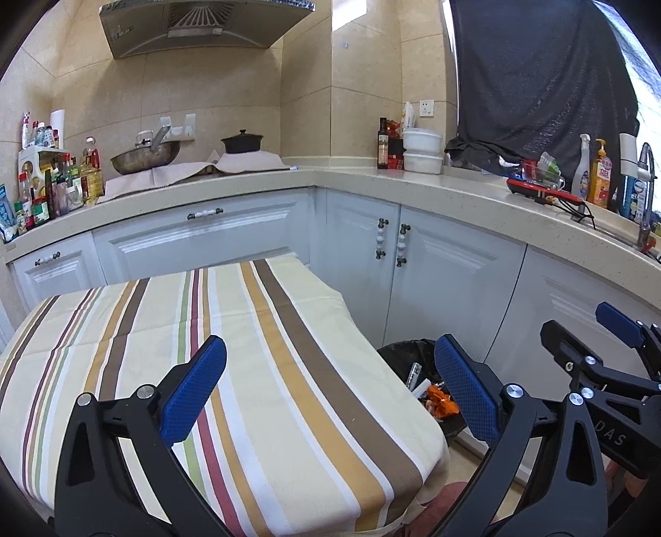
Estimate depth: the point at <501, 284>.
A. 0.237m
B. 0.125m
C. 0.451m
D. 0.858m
C
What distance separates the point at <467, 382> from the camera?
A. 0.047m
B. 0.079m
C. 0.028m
B
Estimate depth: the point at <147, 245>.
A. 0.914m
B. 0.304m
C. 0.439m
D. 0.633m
D
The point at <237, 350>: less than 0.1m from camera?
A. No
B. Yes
A
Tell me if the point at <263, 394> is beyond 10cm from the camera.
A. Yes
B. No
A
